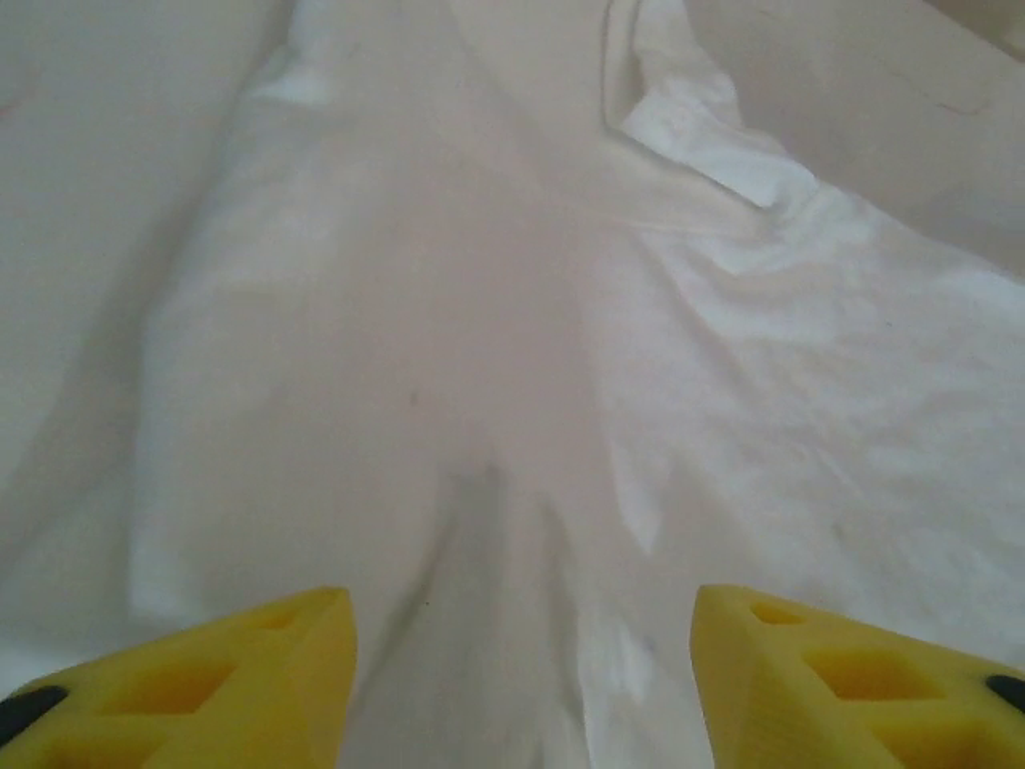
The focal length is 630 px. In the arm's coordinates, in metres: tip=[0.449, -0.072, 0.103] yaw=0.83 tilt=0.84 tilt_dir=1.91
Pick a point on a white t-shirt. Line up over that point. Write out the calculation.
White t-shirt: pixel (529, 353)
Where the gripper would land: (382, 592)
Gap right in the picture ≈ 0.042 m
Gap up in the picture ≈ 0.070 m
Picture right, in the arm's axes = (cos(yaw), sin(yaw)) = (cos(0.83), sin(0.83)) = (0.675, 0.738)
Picture up, in the arm's axes = (-sin(yaw), cos(yaw)) = (-0.738, 0.675)
Move = gap right · picture right + gap up · picture up = 0.042 · (0.675, 0.738) + 0.070 · (-0.738, 0.675) = (-0.023, 0.078) m
Target = tip + move = (0.449, -0.072) + (-0.023, 0.078) = (0.426, 0.006) m
Length of the move = √((-0.023)² + 0.078²) = 0.081 m
Lined up before moving (within 0.02 m)? 0.081 ≥ 0.02, so no
